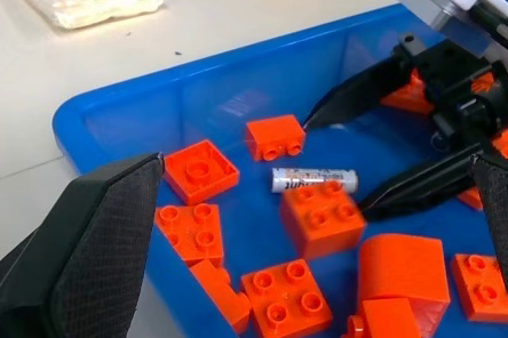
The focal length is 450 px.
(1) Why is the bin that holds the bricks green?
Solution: The bin isn't green; it is blue.
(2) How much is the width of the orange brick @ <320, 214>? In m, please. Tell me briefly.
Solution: Around 0.03 m across.
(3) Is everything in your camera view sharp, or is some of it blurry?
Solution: Some of it is blurry, including the brick near the tip of the lower black finger.
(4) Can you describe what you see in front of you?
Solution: I see a blue bin holding a number of orange toy bricks and a small white cylinder with dark printing that looks like a battery. Another black two-fingered gripper reaches in from the right, while dark parts of what is probably my own gripper show at the left and right edges. The bin sits on a pale surface.
